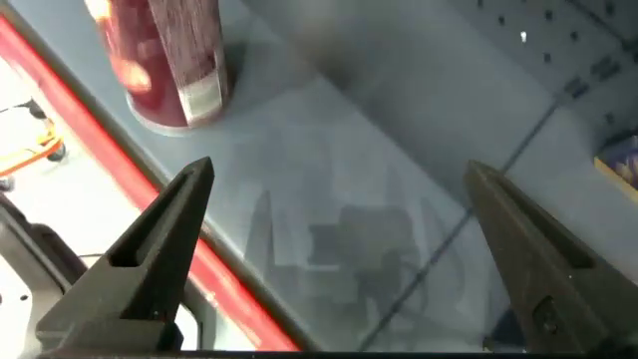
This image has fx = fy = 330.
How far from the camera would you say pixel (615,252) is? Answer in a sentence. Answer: Its depth is about 257 mm.
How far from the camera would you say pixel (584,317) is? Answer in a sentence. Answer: Its depth is about 67 mm.
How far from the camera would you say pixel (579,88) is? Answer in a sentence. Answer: Its depth is about 263 mm.
